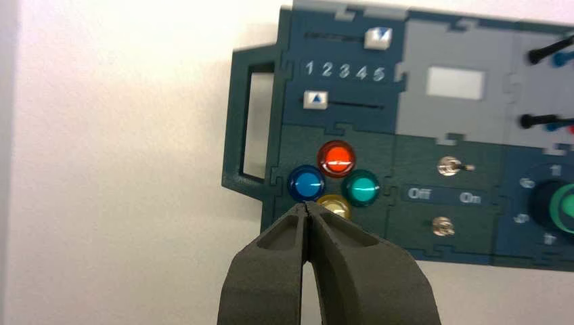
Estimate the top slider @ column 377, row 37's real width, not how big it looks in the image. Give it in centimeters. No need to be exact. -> 2cm
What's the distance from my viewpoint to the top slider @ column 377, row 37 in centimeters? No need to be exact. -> 24cm
